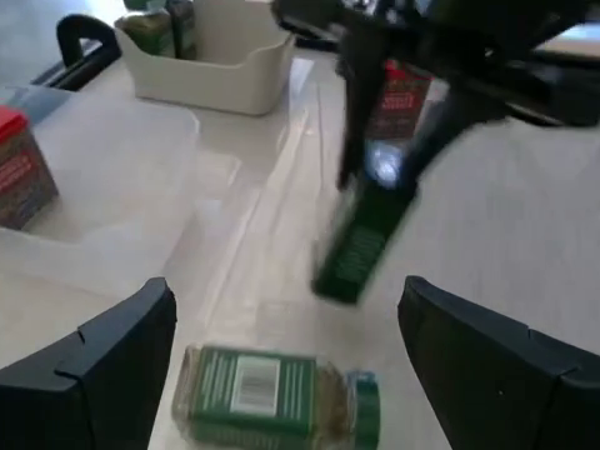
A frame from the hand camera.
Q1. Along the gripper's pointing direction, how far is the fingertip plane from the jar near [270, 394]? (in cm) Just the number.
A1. 7.2

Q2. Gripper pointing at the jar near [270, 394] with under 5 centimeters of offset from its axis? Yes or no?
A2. no

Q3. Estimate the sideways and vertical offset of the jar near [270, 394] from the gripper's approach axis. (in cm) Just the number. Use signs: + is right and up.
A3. [0.1, -9.7]

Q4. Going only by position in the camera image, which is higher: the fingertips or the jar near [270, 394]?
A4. the fingertips

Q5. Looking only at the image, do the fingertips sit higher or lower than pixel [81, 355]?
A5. higher

